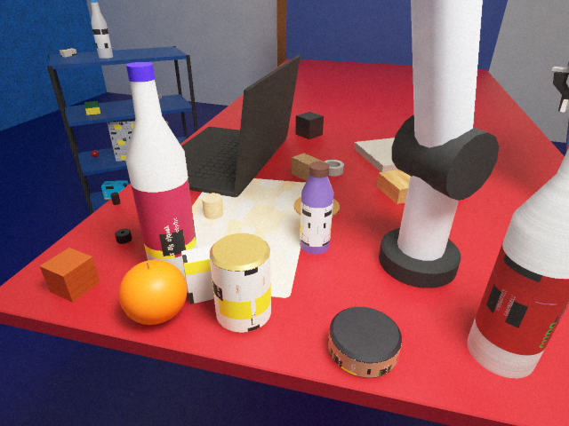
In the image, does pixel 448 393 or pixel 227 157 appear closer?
pixel 448 393

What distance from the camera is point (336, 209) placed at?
76.1cm

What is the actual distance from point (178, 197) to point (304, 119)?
0.622m

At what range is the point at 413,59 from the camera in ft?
1.476

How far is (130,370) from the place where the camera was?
1.503 m

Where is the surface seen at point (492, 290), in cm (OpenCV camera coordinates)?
(22.8, 8.5, 43.2)

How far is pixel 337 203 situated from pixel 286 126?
349 mm

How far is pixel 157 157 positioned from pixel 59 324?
258 millimetres

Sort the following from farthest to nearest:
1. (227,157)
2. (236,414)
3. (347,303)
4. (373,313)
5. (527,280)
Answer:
(236,414)
(227,157)
(347,303)
(373,313)
(527,280)

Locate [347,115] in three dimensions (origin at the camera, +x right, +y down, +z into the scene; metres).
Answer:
(0.202, -0.313, 1.270)

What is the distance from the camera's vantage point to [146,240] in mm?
563

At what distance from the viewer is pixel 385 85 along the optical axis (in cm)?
160.9

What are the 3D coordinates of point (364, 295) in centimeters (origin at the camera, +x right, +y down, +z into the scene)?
(11.6, 11.9, 56.6)

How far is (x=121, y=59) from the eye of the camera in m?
1.706

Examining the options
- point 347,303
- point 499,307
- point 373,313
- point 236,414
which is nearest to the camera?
point 499,307

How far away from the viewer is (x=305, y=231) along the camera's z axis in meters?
0.633

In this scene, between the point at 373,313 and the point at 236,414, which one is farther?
the point at 236,414

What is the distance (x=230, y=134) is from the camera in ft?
3.550

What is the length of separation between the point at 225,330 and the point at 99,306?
0.604 feet

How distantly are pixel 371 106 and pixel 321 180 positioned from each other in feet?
2.832

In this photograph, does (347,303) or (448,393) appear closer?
(448,393)

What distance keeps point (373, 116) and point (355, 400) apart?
98.9 centimetres

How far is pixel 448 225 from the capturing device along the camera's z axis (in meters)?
0.557
